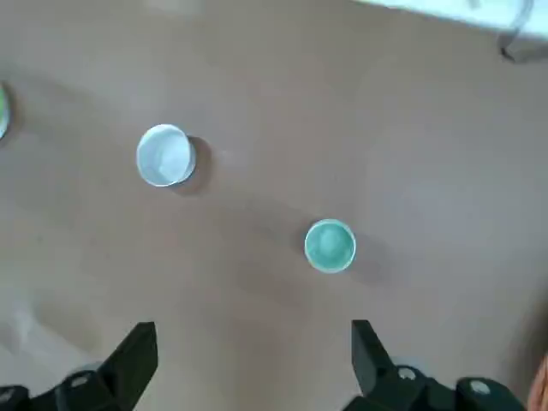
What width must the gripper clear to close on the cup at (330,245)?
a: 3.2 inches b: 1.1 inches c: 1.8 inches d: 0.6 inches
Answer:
a: 3.2 inches
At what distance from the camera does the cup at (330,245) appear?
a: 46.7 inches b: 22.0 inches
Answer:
b: 22.0 inches
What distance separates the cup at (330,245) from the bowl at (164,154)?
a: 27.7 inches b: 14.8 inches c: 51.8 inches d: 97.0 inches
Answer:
b: 14.8 inches
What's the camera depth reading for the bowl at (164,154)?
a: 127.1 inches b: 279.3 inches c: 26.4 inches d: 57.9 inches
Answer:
c: 26.4 inches
